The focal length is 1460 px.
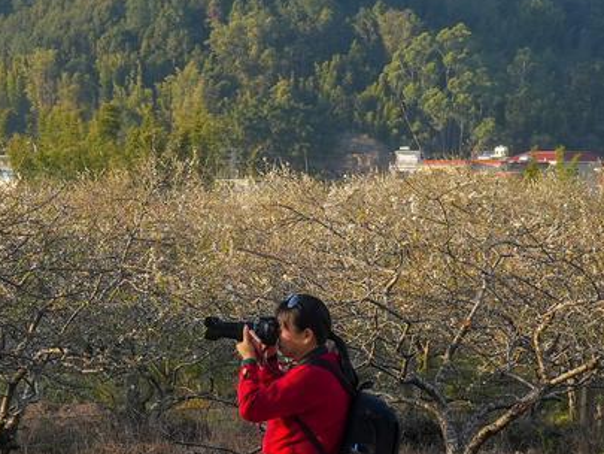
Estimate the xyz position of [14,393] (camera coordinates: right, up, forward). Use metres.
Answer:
(-2.39, -1.38, 12.02)

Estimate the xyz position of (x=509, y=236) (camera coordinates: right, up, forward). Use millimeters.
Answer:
(1628, -79, 11665)

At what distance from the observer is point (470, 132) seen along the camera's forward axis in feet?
265

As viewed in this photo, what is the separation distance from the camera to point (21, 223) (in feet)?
39.5

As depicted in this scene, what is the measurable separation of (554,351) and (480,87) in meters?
70.6

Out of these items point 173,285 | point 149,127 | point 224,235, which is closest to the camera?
point 173,285

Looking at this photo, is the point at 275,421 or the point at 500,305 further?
the point at 500,305

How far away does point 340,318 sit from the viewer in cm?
1074

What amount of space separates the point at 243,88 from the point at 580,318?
6774 cm

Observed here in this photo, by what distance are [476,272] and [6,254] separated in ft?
10.8

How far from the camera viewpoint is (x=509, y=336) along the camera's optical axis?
888cm

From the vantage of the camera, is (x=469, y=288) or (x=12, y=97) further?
(x=12, y=97)

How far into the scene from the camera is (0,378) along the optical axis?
35.5 feet

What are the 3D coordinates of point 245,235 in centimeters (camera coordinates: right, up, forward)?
(-70, -10, 1802)

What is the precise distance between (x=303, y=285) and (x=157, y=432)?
2.97 m

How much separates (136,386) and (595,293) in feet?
18.6

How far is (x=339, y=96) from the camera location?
7858cm

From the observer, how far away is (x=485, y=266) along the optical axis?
30.5ft

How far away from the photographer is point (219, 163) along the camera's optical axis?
47.8m

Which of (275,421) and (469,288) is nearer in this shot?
(275,421)

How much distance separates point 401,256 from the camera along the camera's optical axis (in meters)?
11.6

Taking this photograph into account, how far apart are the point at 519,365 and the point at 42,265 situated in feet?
11.3

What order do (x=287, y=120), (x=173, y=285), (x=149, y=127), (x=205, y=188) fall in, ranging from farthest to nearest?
(x=287, y=120)
(x=149, y=127)
(x=205, y=188)
(x=173, y=285)
